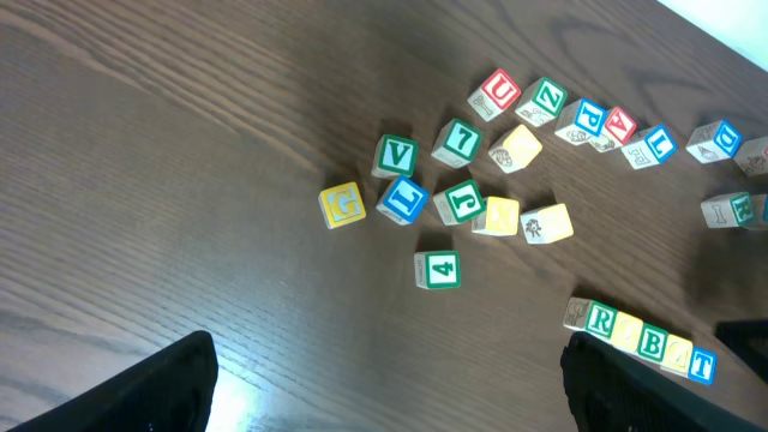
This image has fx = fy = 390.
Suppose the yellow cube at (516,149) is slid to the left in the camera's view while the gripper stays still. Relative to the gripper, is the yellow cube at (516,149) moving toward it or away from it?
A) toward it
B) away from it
A
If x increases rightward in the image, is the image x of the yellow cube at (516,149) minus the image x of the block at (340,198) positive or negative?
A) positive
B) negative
A
